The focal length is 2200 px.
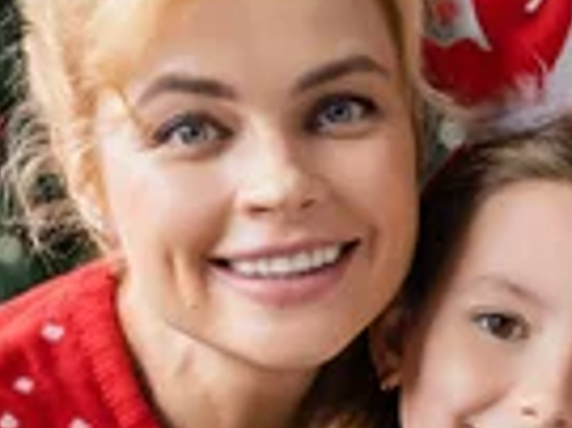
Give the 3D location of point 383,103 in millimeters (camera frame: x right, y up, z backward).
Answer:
(65, 74, -1472)

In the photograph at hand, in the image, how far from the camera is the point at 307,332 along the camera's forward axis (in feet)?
4.77

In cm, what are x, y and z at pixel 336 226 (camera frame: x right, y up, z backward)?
(3, -1, -144)

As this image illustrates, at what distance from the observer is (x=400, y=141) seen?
147cm

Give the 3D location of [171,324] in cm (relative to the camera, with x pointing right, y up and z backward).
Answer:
(-8, -8, -153)

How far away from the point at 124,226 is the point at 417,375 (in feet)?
0.72

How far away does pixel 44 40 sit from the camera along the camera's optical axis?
5.07 feet

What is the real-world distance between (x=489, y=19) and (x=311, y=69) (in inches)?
8.4

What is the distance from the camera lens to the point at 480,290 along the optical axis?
1422 millimetres

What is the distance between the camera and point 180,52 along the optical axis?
1421 millimetres

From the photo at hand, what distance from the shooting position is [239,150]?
1.45 m

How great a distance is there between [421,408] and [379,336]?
8 centimetres

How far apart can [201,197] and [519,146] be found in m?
0.21

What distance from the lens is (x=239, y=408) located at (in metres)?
1.60

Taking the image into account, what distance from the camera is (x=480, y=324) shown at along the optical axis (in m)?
1.43

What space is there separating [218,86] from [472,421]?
0.89 ft

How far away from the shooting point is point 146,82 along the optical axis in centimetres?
143
